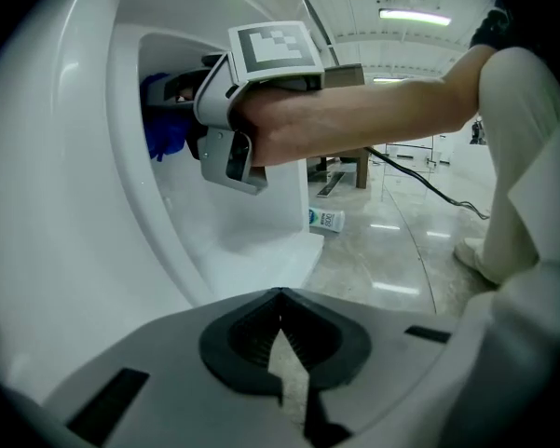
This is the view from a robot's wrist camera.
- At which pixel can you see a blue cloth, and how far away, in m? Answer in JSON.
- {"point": [165, 132], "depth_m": 0.110}
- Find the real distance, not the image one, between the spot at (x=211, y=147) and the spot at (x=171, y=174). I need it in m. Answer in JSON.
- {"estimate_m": 0.159}
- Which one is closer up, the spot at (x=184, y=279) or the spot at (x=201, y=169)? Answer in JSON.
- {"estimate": "spot at (x=184, y=279)"}
